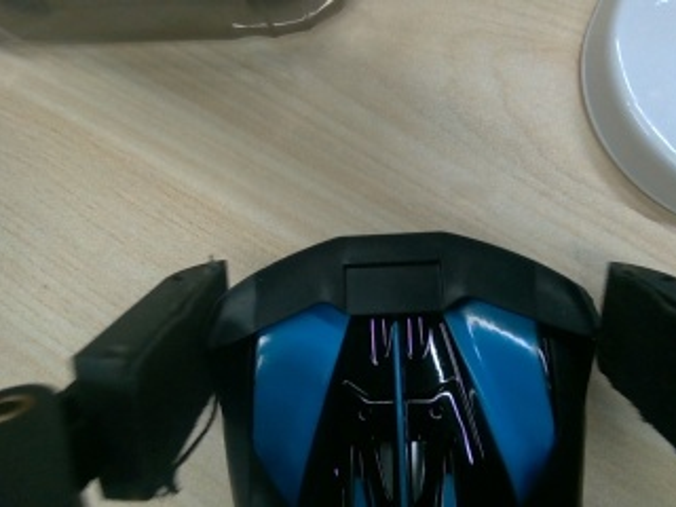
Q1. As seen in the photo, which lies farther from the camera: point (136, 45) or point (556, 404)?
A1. point (136, 45)

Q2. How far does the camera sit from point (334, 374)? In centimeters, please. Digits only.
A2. 7.1

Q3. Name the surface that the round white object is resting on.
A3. a light wood-grain surface

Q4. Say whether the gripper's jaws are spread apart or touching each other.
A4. spread apart

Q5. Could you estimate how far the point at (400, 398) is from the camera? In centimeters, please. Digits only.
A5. 7.0

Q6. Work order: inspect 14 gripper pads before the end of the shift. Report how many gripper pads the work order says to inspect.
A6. 14 gripper pads

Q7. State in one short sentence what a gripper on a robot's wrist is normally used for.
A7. It is used to grasp and hold objects.

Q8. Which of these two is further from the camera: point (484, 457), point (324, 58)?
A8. point (324, 58)

